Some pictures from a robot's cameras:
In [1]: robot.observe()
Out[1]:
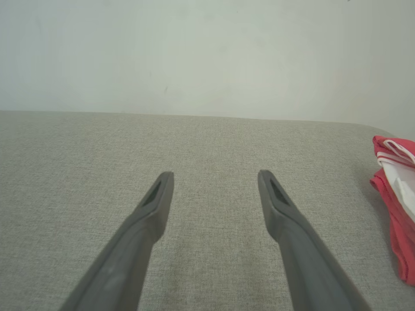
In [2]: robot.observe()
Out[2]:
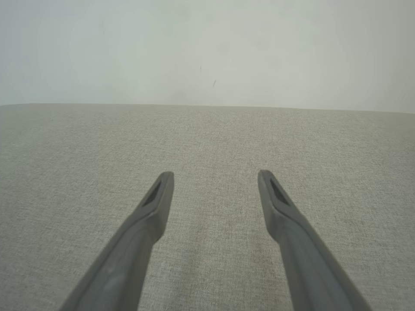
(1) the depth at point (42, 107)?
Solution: Close to 455 mm.
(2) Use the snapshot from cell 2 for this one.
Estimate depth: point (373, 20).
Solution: It's 436 mm away.
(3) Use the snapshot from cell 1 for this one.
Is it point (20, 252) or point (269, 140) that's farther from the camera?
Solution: Point (269, 140) lies farther out.
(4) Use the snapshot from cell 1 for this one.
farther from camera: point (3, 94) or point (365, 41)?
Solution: Point (3, 94) is farther.
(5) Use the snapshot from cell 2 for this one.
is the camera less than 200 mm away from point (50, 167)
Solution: No
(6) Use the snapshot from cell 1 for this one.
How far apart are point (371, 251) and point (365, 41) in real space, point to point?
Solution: Roughly 506 mm in a straight line.
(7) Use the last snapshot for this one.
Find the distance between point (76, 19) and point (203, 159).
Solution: Approximately 577 mm.
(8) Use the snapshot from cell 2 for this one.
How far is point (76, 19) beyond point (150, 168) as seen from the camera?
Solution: Roughly 332 mm farther from the camera.
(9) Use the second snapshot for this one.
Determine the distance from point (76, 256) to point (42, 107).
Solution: The distance is about 412 mm.
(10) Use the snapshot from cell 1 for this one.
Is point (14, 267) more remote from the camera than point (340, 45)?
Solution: No
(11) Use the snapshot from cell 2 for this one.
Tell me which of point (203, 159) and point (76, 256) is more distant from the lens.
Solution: My answer is point (203, 159).
